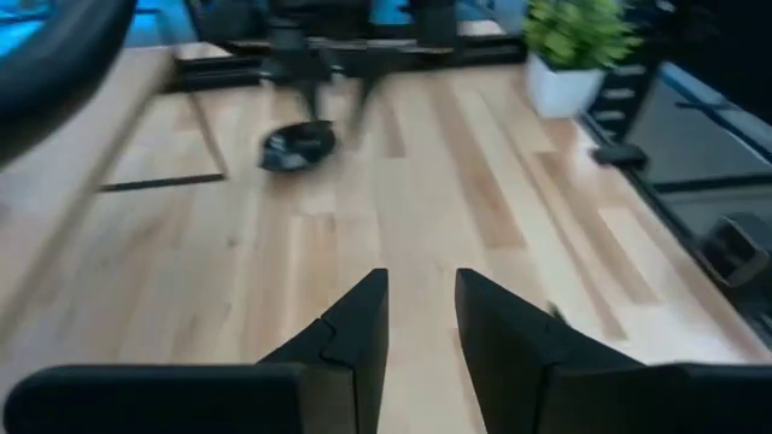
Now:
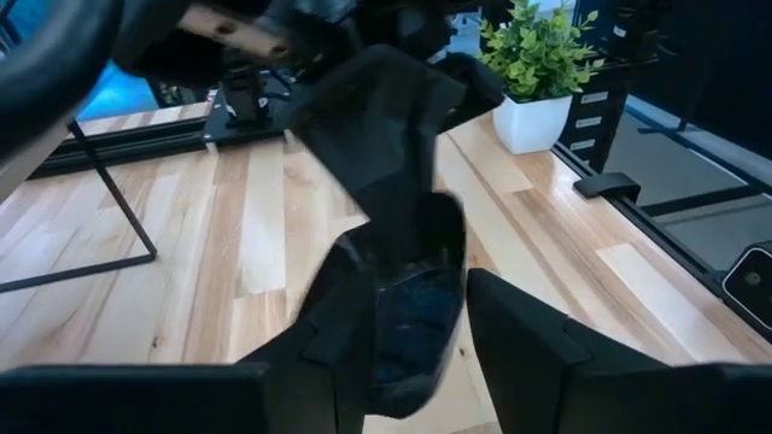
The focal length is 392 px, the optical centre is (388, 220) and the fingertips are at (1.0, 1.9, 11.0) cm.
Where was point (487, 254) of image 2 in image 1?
[506, 203]
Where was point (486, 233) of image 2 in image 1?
[507, 185]
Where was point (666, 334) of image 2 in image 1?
[642, 282]
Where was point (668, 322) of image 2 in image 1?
[646, 273]
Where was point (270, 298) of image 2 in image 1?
[323, 220]
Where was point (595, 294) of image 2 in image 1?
[590, 245]
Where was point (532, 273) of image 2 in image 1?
[541, 221]
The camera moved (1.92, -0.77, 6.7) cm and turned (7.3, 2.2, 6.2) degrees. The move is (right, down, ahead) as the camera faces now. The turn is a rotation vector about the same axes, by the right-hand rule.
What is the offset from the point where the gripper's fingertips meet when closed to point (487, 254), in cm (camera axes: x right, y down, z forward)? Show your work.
Match in image 1: (506, 203)
Lens distortion: small
With the camera's turn undone = (506, 203) rotated by (-7.3, -2.2, -6.2) degrees = (490, 241)
Shift in y = 241 - 254 = -13 px
Pixels from centre = 241 - 220 = 21 px
Depth = (focal length * move down - pixels from centre * move ahead) / shift = (392 * (-0.77) - 21 * 6.7) / (-13) = (-301.84 - 140.7) / (-13) = -442.54 / (-13) = 34.0 cm
Right of the camera = (x - centre x) * depth / focal length = (487 - 388) * 34.0 / 392 = 8.6 cm
Down from the camera = (y - centre y) * depth / focal length = (254 - 220) * 34.0 / 392 = 2.9 cm
Offset = (right, down, depth) - fingertips = (8.6, 2.9, 34.0) - (1.0, 1.9, 11.0) = (7.6, 1.0, 23.0) cm
If I closed now, would that point be between the fingertips? no
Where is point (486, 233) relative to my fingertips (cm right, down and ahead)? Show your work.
Match in image 1: (507, 185)
Lens distortion: small, but the point shifts too little to triangulate reliably
Estimated depth ≈ 36.7 cm
Right of the camera = (x - centre x) * depth / focal length = (486 - 388) * 36.7 / 392 = 9.2 cm
Down from the camera = (y - centre y) * depth / focal length = (233 - 220) * 36.7 / 392 = 1.2 cm
Offset = (right, down, depth) - fingertips = (9.2, 1.2, 36.7) - (1.0, 1.9, 11.0) = (8.2, -0.7, 25.7) cm
If I closed now, would that point be between the fingertips? no
